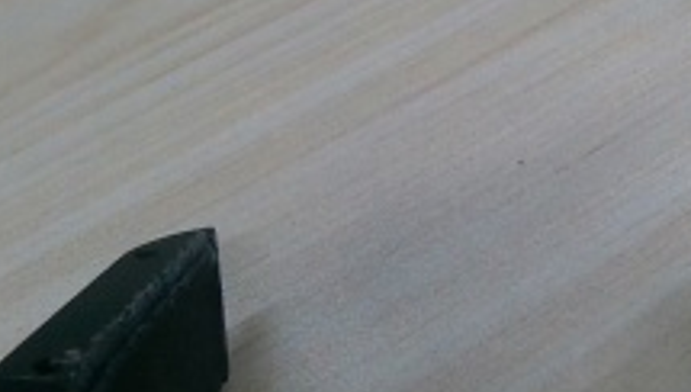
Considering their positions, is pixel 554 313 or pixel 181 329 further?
pixel 554 313

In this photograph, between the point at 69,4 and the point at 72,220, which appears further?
the point at 69,4

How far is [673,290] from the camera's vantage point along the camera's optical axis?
0.344 ft

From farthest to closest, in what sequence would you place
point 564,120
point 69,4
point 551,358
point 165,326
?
point 69,4 → point 564,120 → point 551,358 → point 165,326

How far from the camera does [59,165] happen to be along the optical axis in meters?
0.131

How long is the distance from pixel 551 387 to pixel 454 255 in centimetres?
2.6

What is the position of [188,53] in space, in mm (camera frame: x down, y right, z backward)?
(-27, -30, -141)

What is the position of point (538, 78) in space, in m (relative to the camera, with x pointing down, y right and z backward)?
(-0.022, 0.036, -0.128)

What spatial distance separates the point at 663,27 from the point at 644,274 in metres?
0.054

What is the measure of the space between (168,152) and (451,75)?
0.175 feet

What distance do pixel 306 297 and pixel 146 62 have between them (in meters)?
0.059

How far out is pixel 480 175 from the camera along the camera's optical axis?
0.120 meters

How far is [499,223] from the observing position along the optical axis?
115 millimetres

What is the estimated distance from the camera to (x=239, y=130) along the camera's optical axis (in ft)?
0.427

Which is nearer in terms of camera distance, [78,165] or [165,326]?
[165,326]

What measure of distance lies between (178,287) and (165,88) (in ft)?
0.217

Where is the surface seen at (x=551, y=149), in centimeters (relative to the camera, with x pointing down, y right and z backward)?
(-0.8, 3.6, -12.0)

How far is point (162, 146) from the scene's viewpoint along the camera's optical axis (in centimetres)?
13.0

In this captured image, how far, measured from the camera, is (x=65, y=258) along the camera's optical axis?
0.121 meters

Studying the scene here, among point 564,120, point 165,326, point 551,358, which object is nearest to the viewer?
point 165,326

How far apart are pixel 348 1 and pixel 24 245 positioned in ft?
0.244

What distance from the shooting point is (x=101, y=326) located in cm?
7.0

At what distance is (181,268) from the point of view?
0.083 meters
